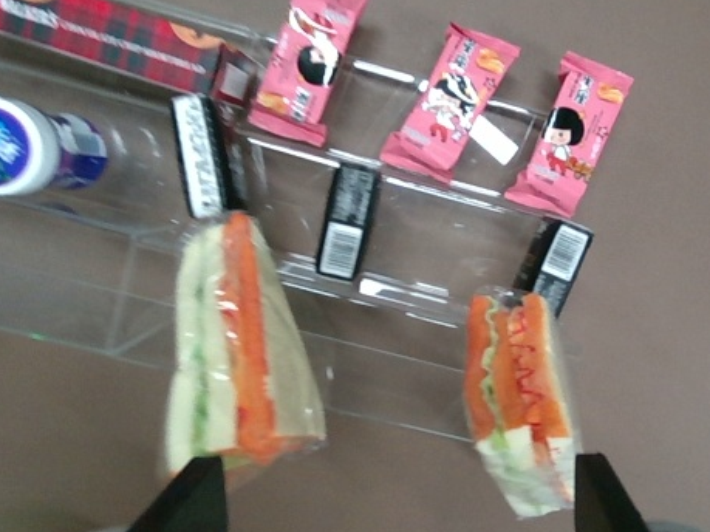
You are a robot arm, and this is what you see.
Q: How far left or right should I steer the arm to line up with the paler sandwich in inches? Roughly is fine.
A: 4 in left.
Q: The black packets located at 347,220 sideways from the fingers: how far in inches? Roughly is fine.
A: 2 in left.
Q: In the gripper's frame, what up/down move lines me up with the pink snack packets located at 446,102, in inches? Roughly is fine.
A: 5 in up.
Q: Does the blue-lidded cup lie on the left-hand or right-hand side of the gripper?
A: Left.
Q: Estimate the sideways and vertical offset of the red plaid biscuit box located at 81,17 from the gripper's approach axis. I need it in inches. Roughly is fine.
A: 9 in left, 7 in up.
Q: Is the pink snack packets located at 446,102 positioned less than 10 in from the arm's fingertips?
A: No.
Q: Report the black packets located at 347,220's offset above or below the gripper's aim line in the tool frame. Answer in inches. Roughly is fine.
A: 2 in up.
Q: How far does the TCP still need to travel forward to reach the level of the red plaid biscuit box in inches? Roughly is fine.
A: 10 in.
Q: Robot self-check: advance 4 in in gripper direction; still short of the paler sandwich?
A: Yes.
